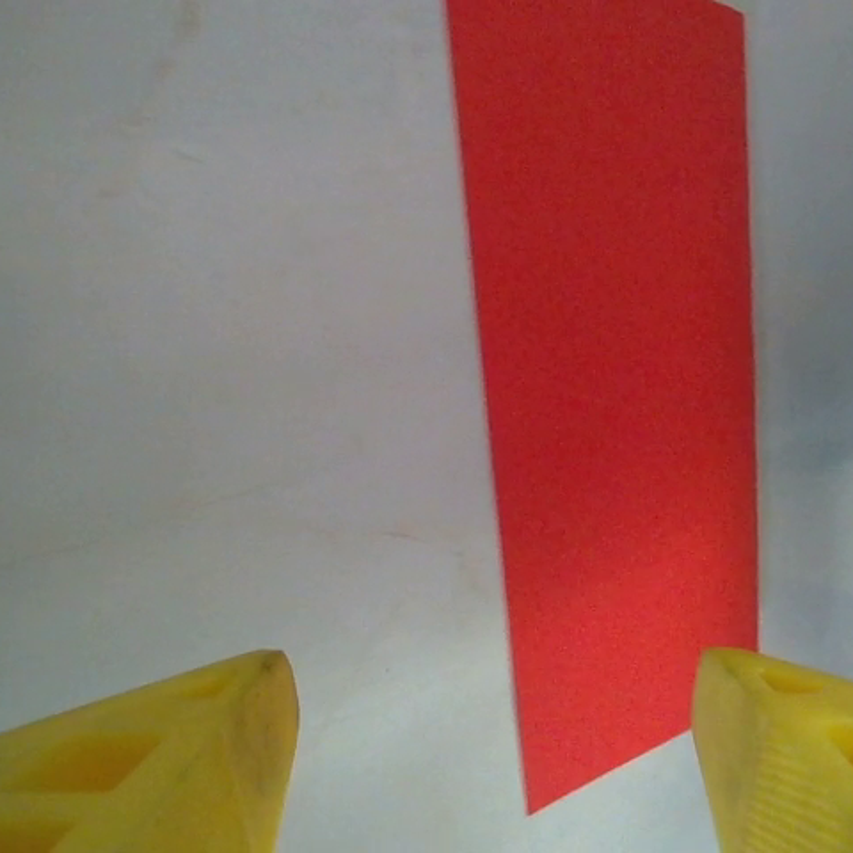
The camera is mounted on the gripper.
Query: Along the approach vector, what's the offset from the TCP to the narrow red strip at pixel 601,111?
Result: 11.4cm
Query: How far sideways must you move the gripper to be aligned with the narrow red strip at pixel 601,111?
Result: 2.6cm right
